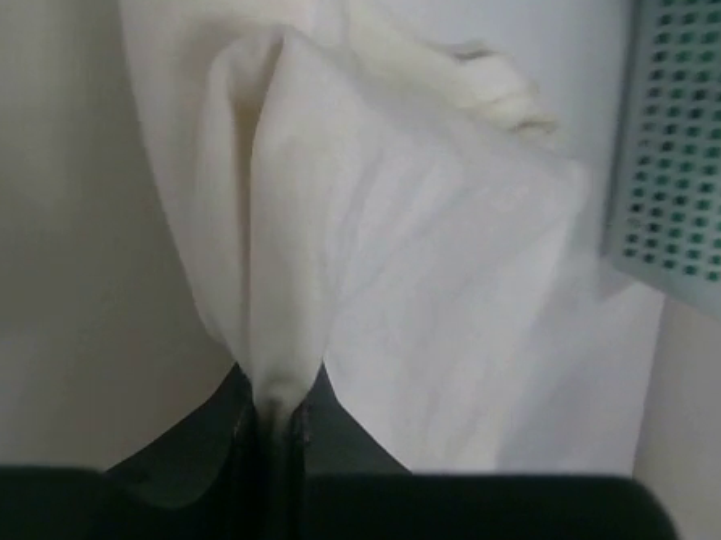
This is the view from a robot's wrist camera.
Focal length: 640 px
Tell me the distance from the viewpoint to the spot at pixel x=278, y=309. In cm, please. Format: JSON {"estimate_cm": 13.9}
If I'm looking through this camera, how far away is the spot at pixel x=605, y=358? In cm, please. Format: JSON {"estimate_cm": 53.0}
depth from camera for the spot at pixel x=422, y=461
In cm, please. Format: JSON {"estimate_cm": 31.0}
